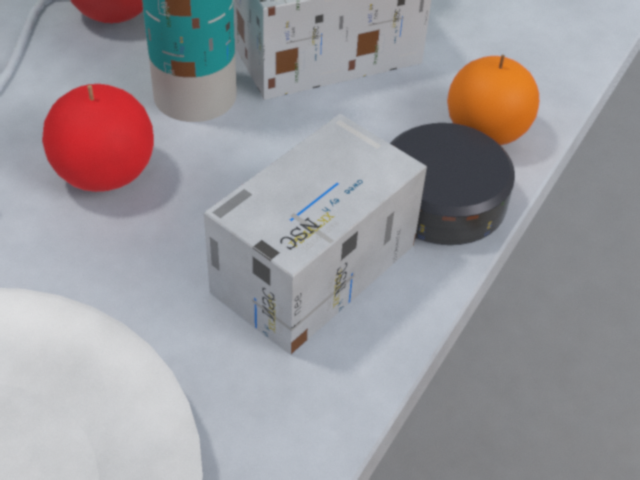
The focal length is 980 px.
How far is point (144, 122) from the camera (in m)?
0.617
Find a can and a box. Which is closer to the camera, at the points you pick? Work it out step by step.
Can: pixel (459, 182), depth ≈ 61.1 cm
Box: pixel (313, 230), depth ≈ 53.0 cm
Comparison: 53.0 < 61.1
Answer: box
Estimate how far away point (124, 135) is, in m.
0.602
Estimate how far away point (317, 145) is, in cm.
57.5
